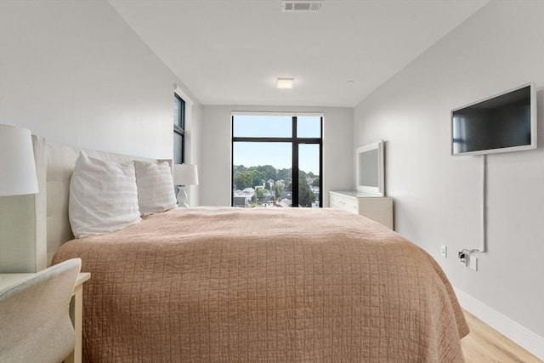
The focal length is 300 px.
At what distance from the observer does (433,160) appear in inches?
115

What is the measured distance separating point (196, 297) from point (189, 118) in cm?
382

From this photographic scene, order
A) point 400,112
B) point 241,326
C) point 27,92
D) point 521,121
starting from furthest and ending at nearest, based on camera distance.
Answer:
point 400,112 → point 521,121 → point 27,92 → point 241,326

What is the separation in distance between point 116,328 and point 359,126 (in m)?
4.81

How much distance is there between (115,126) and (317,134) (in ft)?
13.0

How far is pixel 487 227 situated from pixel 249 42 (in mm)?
2575

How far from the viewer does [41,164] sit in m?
1.32

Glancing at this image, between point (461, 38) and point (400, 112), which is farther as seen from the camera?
point (400, 112)

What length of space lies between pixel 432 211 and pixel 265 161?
10.6 ft

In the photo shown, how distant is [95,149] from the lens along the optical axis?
82.3 inches

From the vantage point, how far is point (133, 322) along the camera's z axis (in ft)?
3.96

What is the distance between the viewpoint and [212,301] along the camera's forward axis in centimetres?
120

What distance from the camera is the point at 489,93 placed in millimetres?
2244

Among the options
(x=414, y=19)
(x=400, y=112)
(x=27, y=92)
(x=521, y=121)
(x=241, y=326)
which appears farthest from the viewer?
(x=400, y=112)

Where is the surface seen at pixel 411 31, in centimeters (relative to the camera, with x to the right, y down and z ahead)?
(125, -134, 266)

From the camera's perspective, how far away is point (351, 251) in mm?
1291

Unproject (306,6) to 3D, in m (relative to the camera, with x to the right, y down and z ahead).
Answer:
(0.26, -1.34, 2.27)

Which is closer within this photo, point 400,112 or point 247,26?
point 247,26

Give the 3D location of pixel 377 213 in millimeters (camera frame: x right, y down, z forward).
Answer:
(1352, 413, 3803)

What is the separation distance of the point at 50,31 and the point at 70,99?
0.37 metres

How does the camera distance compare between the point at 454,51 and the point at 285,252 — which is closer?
the point at 285,252

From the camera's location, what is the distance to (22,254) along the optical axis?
4.09 feet

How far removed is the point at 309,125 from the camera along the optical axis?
5672mm
